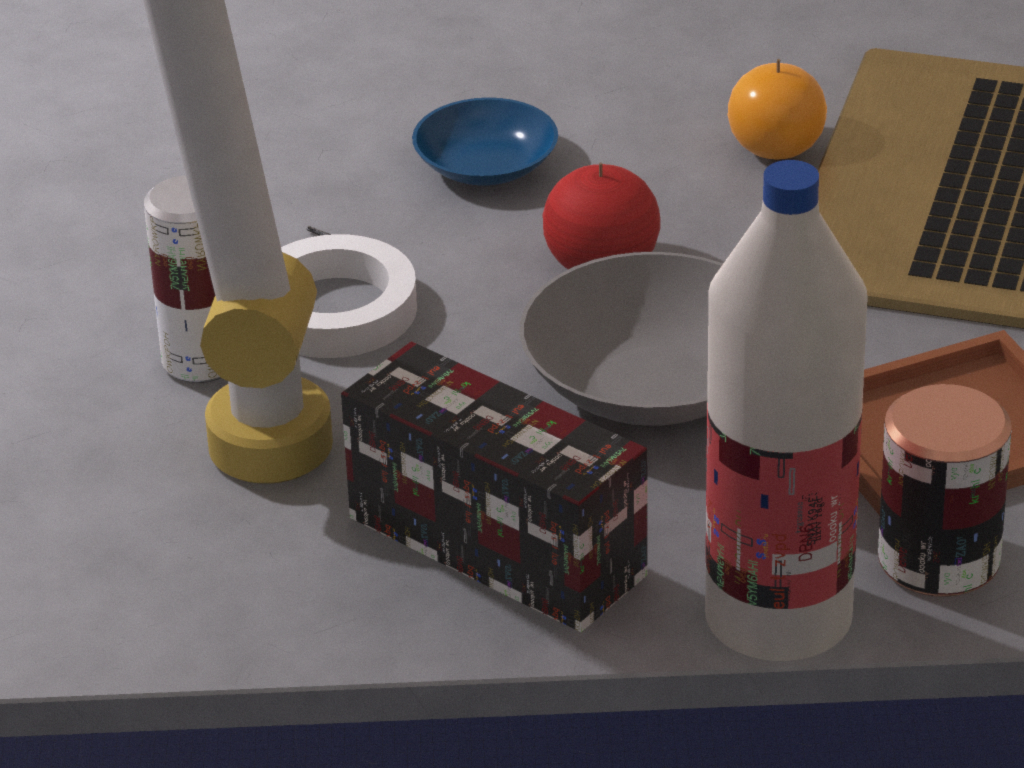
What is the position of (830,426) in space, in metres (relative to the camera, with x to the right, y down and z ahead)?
(0.178, 0.024, 1.810)

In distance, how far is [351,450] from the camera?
198.6 centimetres

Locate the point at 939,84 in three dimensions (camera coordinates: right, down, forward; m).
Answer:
(0.316, -0.221, 2.394)

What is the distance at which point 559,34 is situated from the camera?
2.491 m

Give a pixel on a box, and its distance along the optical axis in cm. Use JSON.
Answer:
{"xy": [497, 484], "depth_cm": 191.0}

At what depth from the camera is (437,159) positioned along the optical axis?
7.672ft

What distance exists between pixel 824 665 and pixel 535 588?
0.178 metres

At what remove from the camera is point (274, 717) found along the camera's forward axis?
190.9 cm

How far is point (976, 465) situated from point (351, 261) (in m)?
0.526

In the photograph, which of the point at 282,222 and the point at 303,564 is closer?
the point at 303,564

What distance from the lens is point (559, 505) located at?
1883 mm

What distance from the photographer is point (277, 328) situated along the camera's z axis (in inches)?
78.03

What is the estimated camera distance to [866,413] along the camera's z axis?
2.090 metres

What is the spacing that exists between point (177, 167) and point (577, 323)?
36.9 cm

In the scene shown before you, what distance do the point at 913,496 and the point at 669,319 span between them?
1.015 ft

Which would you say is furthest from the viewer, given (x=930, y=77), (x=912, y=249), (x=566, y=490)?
(x=930, y=77)

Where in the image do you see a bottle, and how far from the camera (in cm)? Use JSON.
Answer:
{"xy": [784, 429], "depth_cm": 180.3}

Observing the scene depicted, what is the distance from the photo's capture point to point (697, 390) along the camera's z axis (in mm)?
2113

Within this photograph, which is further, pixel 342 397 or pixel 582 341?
pixel 582 341
